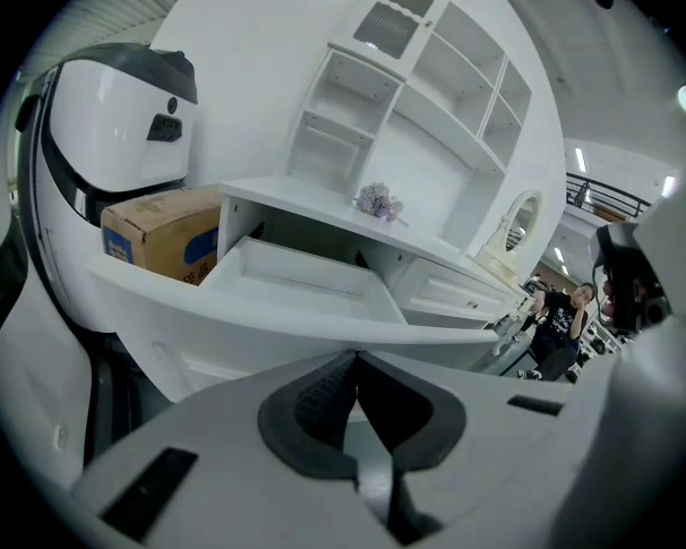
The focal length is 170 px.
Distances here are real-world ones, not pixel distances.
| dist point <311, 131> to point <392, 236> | 67.8 cm |
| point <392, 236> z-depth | 32.0 cm |
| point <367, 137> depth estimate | 49.5 cm |
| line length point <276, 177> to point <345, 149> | 39.7 cm |
